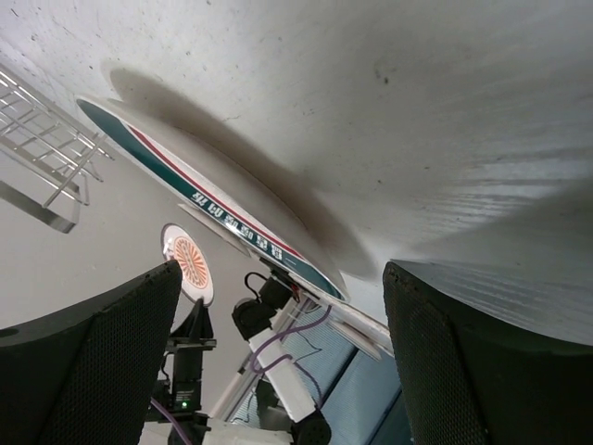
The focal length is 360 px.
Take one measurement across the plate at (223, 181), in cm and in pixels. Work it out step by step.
Real size ≈ 12.8 cm
Opposite edges: (98, 98), (343, 281)
Size in the image = √((343 − 98)² + (281 − 98)²) = 306 px
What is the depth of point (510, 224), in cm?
6.8
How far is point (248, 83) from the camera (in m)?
0.087
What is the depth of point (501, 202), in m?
0.064
